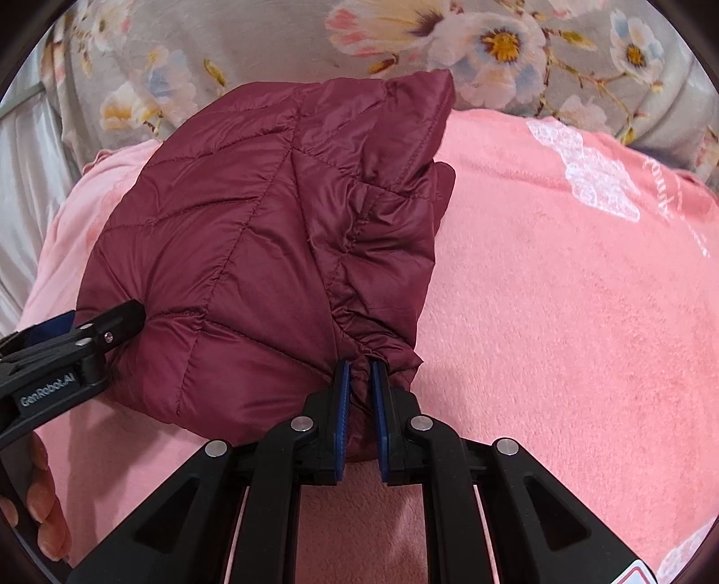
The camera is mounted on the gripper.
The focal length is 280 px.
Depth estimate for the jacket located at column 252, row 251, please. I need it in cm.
10.7 cm

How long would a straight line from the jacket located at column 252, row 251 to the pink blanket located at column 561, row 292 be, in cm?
18.3 cm

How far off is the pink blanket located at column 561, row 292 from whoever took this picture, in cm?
15.0 cm

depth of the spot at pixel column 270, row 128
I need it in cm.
13.7 cm

